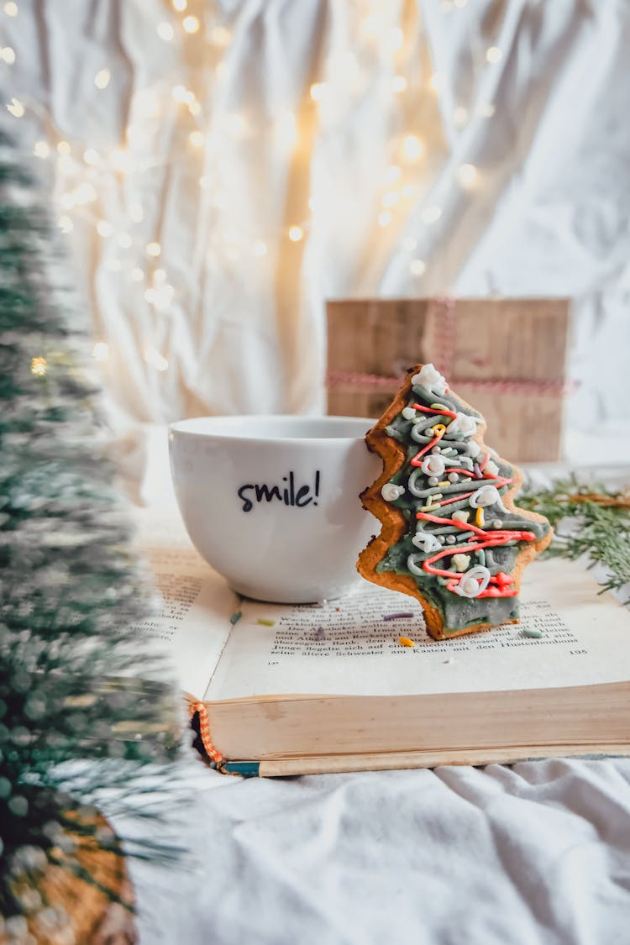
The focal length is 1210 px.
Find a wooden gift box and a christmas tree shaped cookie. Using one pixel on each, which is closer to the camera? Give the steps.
Wooden gift box: pixel (467, 357), depth: about 83.0 cm
Christmas tree shaped cookie: pixel (448, 511), depth: about 50.6 cm
Depths: 50.6 < 83.0
Answer: christmas tree shaped cookie
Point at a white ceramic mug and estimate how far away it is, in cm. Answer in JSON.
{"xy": [277, 501], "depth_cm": 52.7}
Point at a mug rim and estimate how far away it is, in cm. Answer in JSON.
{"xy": [272, 417], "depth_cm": 62.1}
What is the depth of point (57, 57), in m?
0.947
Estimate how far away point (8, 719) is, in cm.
37.4
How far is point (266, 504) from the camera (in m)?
0.528
